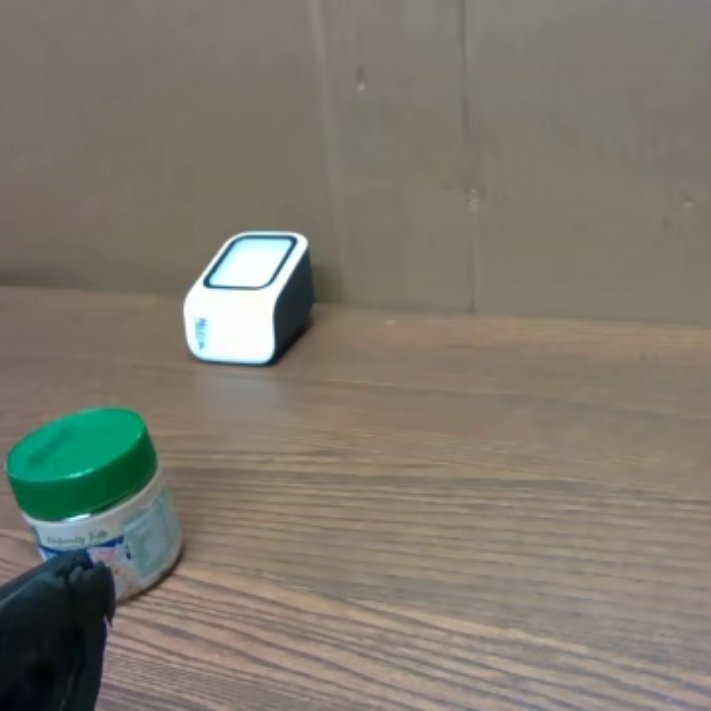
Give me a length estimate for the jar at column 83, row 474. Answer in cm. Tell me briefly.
Best guess, 10.1 centimeters.
